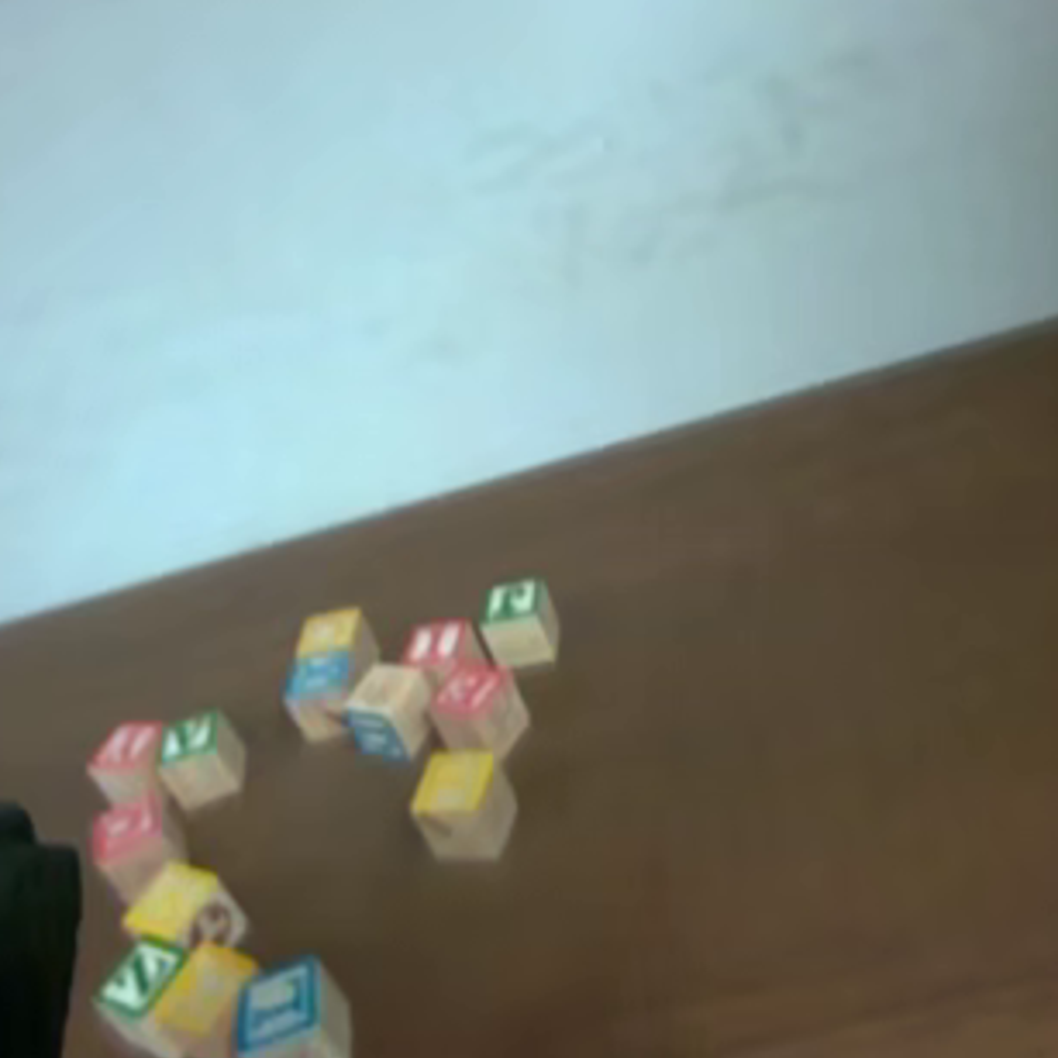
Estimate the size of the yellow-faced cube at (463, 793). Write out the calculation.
Real size ≈ 4.4 cm
Endpoints: (463, 753), (463, 859)
Apparent size = 859 − 753 = 106 px
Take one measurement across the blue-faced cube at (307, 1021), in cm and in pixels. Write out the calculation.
Real size ≈ 3.9 cm
Endpoints: (239, 1021), (349, 1021)
Apparent size = 349 − 239 = 110 px
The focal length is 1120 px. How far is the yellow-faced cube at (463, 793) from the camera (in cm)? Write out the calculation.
Distance = focal length × real size / apparent size = 1120 × 4.4 / 106 = 46.5 cm
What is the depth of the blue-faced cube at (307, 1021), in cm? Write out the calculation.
Distance = focal length × real size / apparent size = 1120 × 3.9 / 110 = 39.7 cm
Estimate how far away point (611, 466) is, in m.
0.702
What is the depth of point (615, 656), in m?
0.551
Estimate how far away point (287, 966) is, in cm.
41.1
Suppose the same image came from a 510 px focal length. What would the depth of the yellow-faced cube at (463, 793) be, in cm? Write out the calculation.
Distance = focal length × real size / apparent size = 510 × 4.4 / 106 = 21.2 cm
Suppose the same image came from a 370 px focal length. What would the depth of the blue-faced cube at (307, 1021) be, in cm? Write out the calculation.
Distance = focal length × real size / apparent size = 370 × 3.9 / 110 = 13.1 cm
